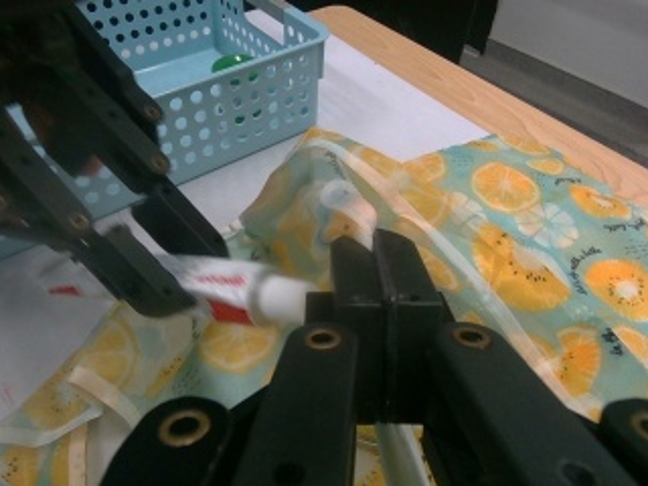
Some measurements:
Compared with point <428, 136>, point <584, 59> is farther from the lens by 1084 millimetres.
Compared with point <418, 314>, point <553, 248> is farther from the lens by 216 millimetres.
Compared with point <23, 175>, point <333, 55> is farther from the lens by 347 millimetres.
